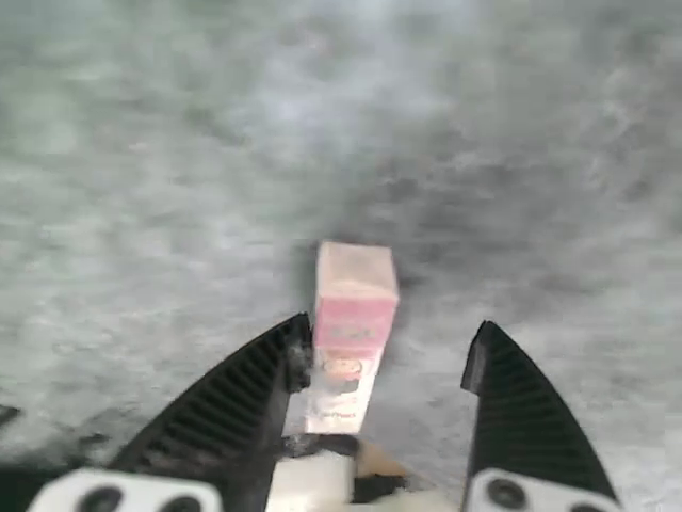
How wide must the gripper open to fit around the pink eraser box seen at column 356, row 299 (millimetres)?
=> about 16 mm
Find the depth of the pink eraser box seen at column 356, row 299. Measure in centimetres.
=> about 9.6 cm
